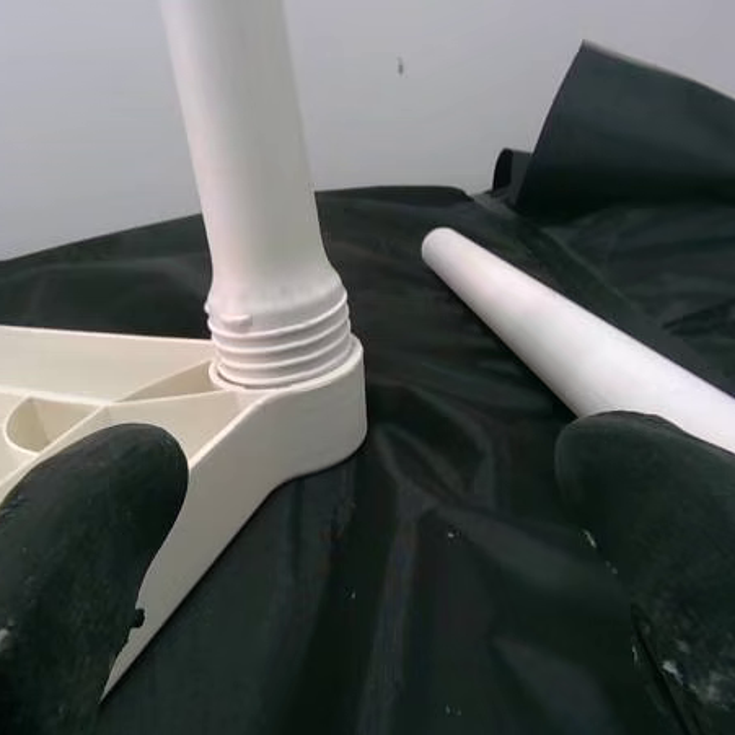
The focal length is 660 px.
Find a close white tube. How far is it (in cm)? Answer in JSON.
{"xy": [276, 308], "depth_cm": 20.7}
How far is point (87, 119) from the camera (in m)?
0.555
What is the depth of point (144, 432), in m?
0.096
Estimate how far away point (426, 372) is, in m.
0.289
